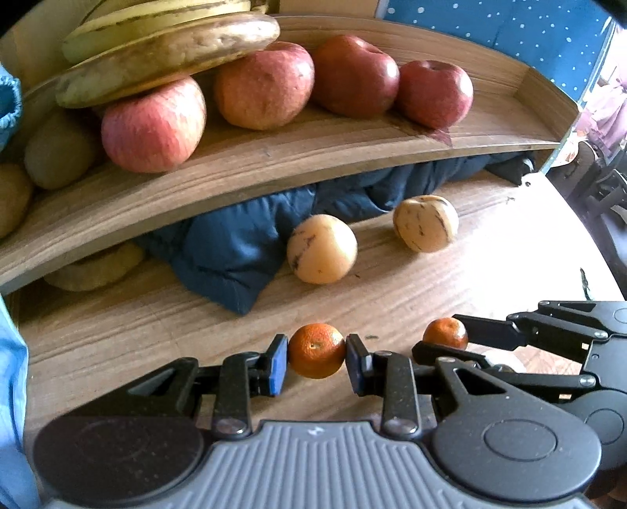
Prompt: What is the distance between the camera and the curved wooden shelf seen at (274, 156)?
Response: around 0.17 m

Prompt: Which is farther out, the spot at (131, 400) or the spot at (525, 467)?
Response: the spot at (131, 400)

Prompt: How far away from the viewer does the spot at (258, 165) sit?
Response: around 0.16 m

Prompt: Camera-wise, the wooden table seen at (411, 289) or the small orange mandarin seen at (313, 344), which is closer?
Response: the small orange mandarin

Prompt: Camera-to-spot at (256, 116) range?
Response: around 0.16 m

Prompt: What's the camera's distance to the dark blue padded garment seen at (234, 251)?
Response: around 0.18 m

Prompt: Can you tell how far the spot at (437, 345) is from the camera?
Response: around 0.16 m

